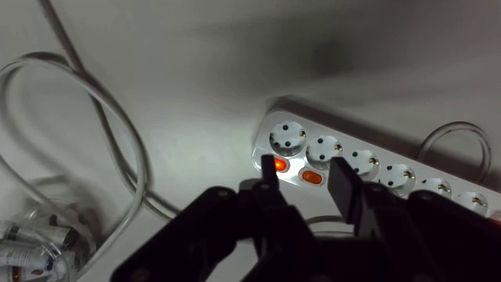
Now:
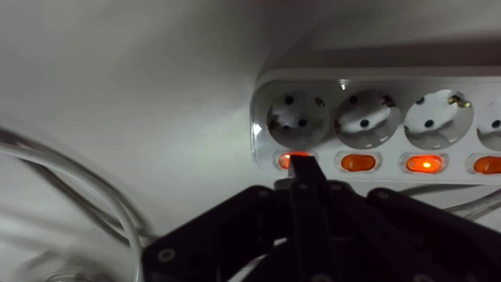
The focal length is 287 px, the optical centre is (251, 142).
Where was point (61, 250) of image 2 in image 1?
[73, 178]
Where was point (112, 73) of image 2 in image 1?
[185, 72]
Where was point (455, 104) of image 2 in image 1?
[372, 163]
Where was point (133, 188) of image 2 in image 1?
[156, 149]
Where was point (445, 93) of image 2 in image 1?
[368, 153]
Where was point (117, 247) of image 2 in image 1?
[118, 191]
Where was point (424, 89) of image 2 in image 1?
[358, 147]
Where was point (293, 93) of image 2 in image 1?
[289, 124]
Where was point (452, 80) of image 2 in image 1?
[372, 147]
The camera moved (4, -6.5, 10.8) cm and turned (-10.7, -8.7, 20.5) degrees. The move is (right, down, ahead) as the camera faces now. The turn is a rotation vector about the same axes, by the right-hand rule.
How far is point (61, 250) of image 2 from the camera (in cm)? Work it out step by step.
Same point in image 1: (73, 178)
Lens distortion: small
Corrected for the turn = (73, 178) rotated by (10.7, 8.7, -20.5) degrees = (143, 172)
Parallax in x = 143 − 61 = 82 px
Pixels from centre = 143 − 251 = -108 px
Depth = (focal length × move right − pixels from centre × move ahead) ÷ parallax = (287 × 4 − (-108) × 10.8) ÷ 82 = (1148 − (-1166.4)) ÷ 82 = 2314.4 ÷ 82 = 28.2 cm
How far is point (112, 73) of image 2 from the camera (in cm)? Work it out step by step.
Same point in image 1: (185, 72)
Lens distortion: small
Corrected for the turn = (185, 72) rotated by (10.7, 8.7, -20.5) degrees = (196, 37)
Parallax in x = 196 − 112 = 84 px
Pixels from centre = 196 − 251 = -55 px
Depth = (focal length × move right − pixels from centre × move ahead) ÷ parallax = (287 × 4 − (-55) × 10.8) ÷ 84 = (1148 − (-594)) ÷ 84 = 1742 ÷ 84 = 20.7 cm
